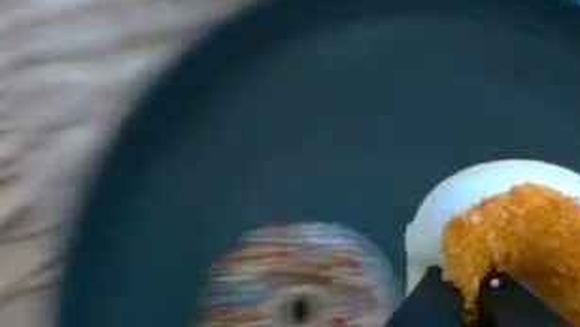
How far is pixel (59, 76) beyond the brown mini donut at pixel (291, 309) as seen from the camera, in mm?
38 millimeters

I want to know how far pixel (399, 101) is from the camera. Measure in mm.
186 millimeters

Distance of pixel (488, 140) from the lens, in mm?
184 millimeters

